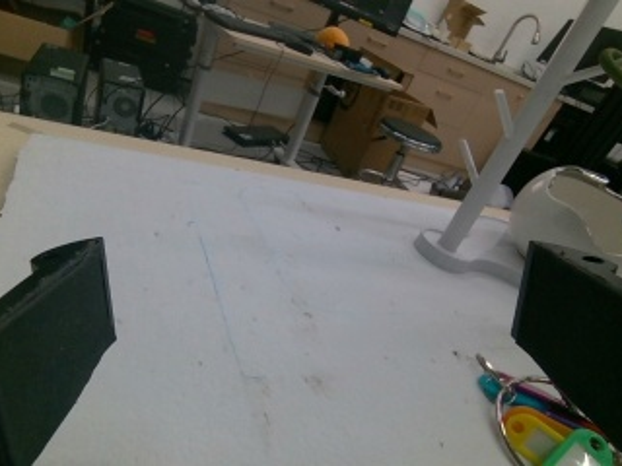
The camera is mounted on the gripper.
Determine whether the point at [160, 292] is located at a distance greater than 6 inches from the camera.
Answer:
Yes
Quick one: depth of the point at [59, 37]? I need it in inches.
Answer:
79.0 inches
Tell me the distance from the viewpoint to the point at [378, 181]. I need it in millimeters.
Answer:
2296 millimeters
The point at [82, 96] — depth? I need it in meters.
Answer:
1.370 meters
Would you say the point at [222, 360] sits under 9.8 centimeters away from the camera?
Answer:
No
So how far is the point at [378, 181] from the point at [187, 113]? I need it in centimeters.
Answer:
105.0 centimeters
